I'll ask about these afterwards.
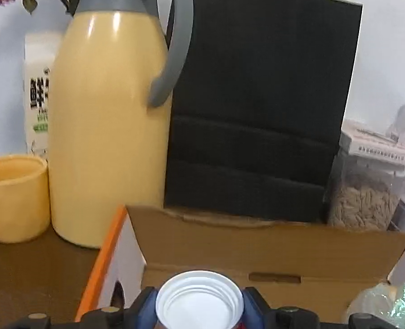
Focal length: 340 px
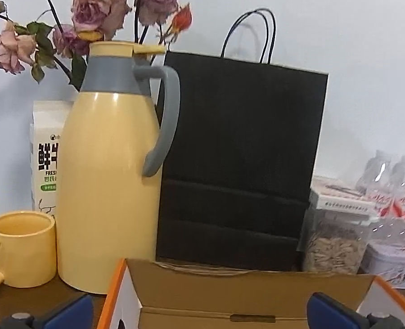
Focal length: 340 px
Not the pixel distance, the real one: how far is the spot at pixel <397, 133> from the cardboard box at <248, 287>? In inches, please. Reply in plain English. About 17.9 inches, straight-line.
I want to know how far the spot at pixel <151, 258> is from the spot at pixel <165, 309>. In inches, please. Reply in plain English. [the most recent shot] Looks like 3.3 inches.
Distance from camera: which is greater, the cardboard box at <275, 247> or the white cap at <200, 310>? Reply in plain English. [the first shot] That would be the cardboard box.
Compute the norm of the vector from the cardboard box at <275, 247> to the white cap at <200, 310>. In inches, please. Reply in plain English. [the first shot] Roughly 8.4 inches in a straight line.
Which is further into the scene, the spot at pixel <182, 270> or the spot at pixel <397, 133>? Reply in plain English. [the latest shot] The spot at pixel <397, 133>, it's more distant.
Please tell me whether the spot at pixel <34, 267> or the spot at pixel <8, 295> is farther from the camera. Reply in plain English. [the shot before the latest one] The spot at pixel <34, 267>.
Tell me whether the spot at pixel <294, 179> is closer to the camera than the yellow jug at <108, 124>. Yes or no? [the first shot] No
